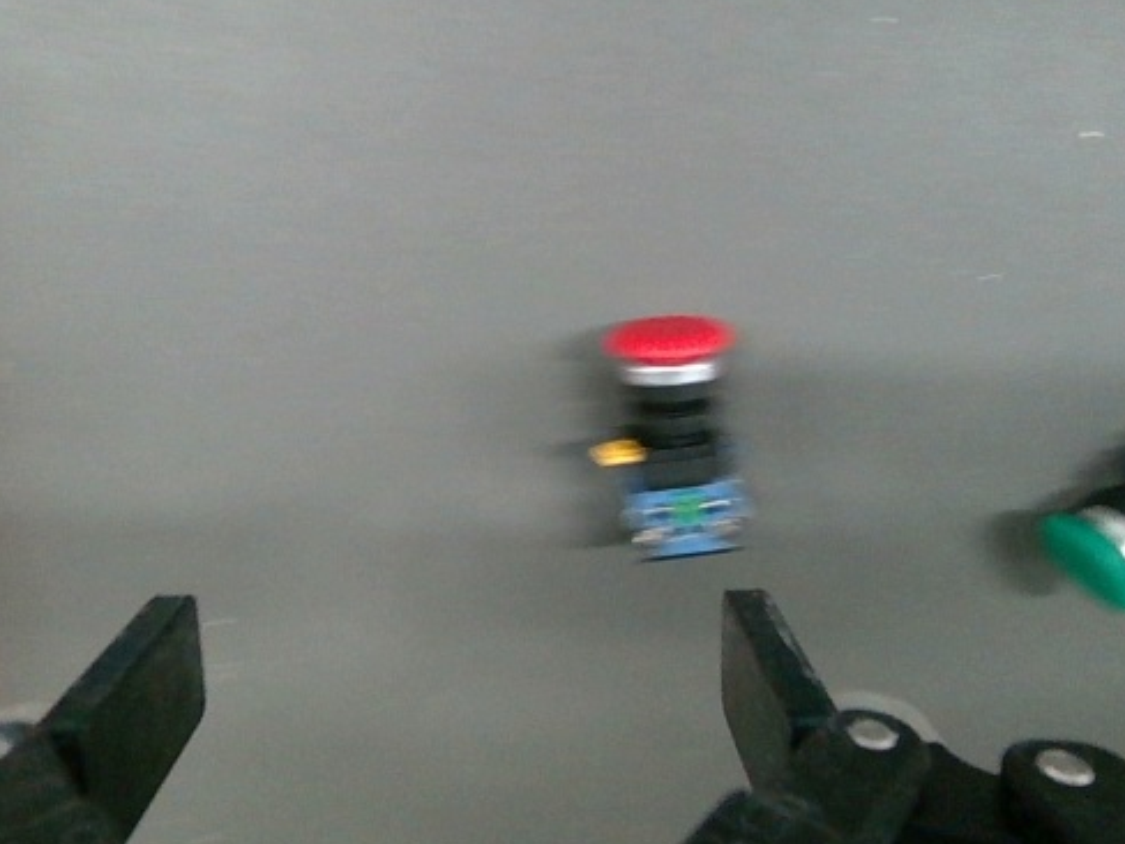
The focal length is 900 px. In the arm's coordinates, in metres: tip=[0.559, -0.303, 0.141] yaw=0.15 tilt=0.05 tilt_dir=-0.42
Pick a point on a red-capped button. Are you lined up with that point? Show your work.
Red-capped button: at (660, 340)
Where the gripper would land: (473, 442)
Gap right in the image ≈ 0.060 m
Gap up in the image ≈ 0.038 m
Image right, in the arm's axes = (cos(yaw), sin(yaw)) = (cos(0.15), sin(0.15)) = (0.989, 0.149)
Image up, in the arm's axes = (-sin(yaw), cos(yaw)) = (-0.149, 0.989)
Move = gap right × image right + gap up × image up = 0.060 × (0.989, 0.149) + 0.038 × (-0.149, 0.989) = (0.054, 0.047) m
New position = tip + move = (0.559, -0.303) + (0.054, 0.047) = (0.613, -0.256) m
Distance to move = √(0.054² + 0.047²) = 0.072 m
Lined up (within 0.02 m)? 0.072 ≥ 0.02, so no
